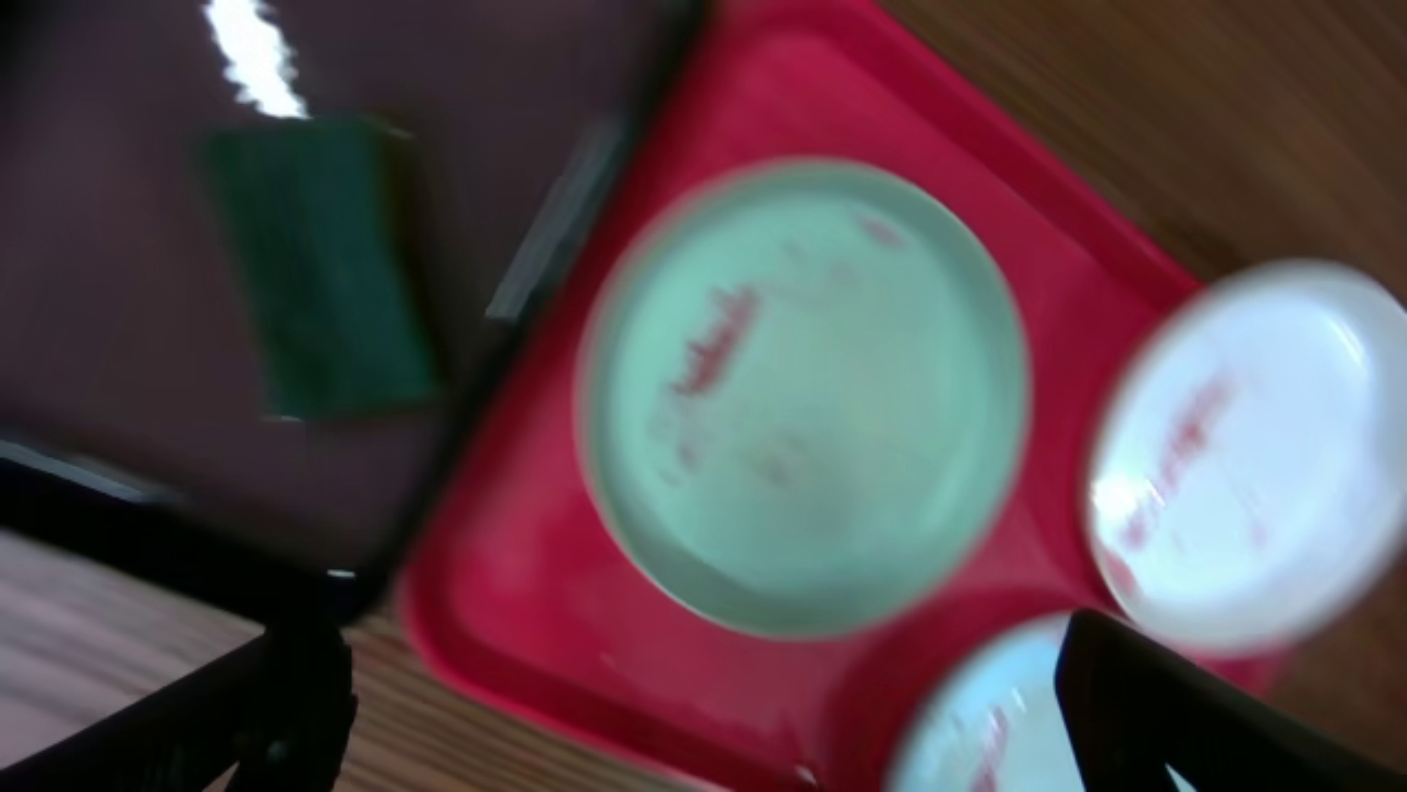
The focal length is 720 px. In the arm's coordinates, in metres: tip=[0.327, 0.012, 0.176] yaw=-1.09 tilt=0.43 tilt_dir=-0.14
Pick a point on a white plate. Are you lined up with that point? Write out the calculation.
White plate: pixel (1247, 463)
Where the gripper would land: (581, 435)
Offset right in the picture ≈ 0.321 m
Offset up in the picture ≈ -0.023 m
Picture right, in the arm's axes = (cos(yaw), sin(yaw)) = (cos(-1.09), sin(-1.09)) = (0.462, -0.887)
Picture up, in the arm's axes = (-sin(yaw), cos(yaw)) = (0.887, 0.462)
Move = offset right * picture right + offset up * picture up = 0.321 * (0.462, -0.887) + (-0.023) * (0.887, 0.462) = (0.128, -0.295) m
Target = tip + move = (0.327, 0.012) + (0.128, -0.295) = (0.455, -0.283) m
Distance to move = sqrt(0.128^2 + (-0.295)^2) = 0.322 m
Lined up (within 0.02 m)? 0.322 >= 0.02, so no
